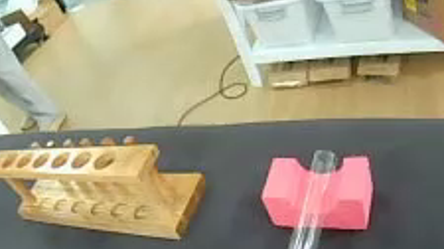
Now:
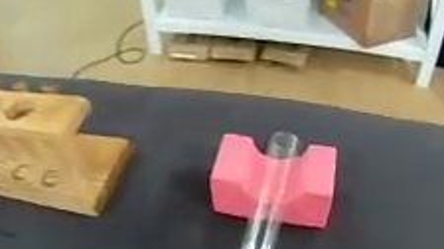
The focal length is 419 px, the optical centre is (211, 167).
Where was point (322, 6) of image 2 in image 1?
[404, 12]
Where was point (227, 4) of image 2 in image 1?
[314, 27]
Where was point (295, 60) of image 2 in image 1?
[388, 70]
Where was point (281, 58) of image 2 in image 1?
[374, 71]
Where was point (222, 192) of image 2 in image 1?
[274, 208]
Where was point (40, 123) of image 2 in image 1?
[121, 170]
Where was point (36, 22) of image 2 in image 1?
[139, 71]
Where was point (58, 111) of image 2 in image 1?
[133, 159]
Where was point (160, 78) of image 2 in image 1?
[260, 109]
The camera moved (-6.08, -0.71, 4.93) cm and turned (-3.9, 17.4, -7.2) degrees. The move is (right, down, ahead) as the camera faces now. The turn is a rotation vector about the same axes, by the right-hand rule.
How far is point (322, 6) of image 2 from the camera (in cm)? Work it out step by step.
Same point in image 1: (404, 12)
Lens distortion: too large to triangulate
Estimated depth ≈ 153.4 cm
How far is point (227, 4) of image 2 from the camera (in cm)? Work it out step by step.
Same point in image 1: (314, 27)
Lens distortion: too large to triangulate
Estimated depth ≈ 158.8 cm
